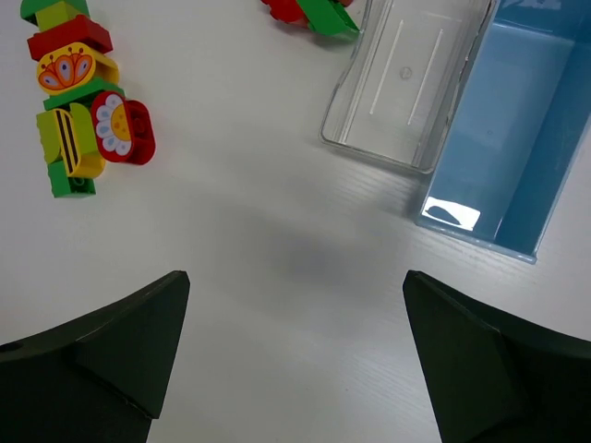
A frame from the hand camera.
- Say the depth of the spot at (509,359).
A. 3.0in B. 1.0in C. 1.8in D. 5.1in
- A
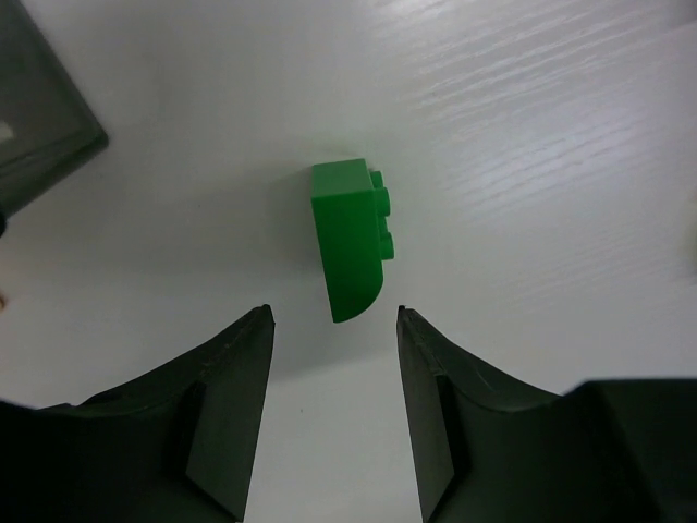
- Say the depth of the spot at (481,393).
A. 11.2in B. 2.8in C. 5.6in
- B
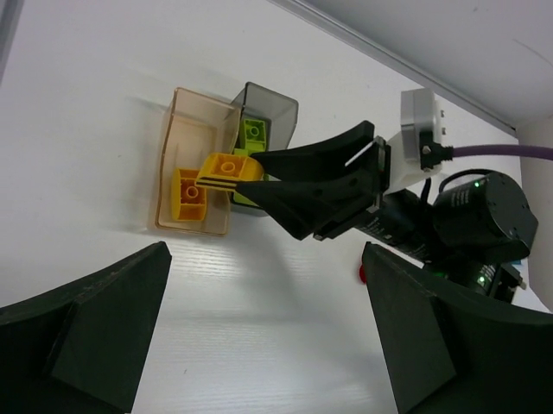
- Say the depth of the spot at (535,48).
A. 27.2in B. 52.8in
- A
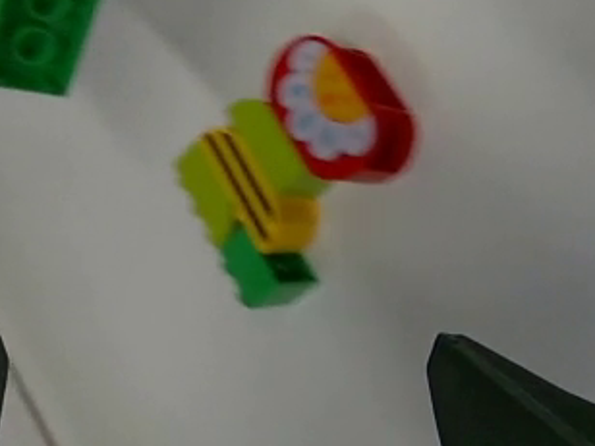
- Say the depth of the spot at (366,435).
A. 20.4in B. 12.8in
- B
